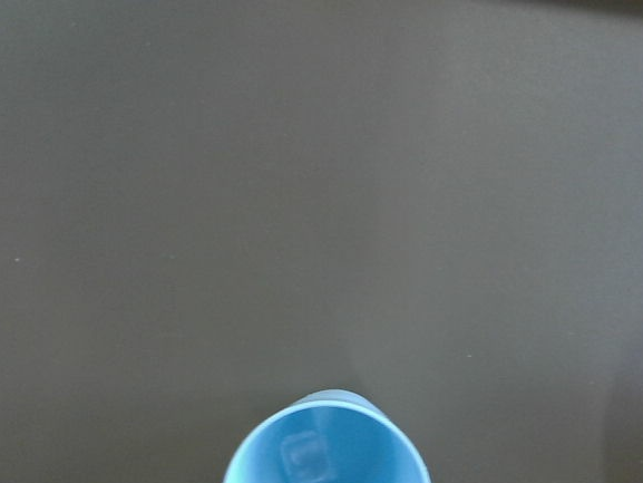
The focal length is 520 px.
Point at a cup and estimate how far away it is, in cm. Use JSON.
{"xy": [328, 467], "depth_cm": 26.2}
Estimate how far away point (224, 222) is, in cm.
28.0
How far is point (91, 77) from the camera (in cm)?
28.8
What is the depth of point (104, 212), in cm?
28.1
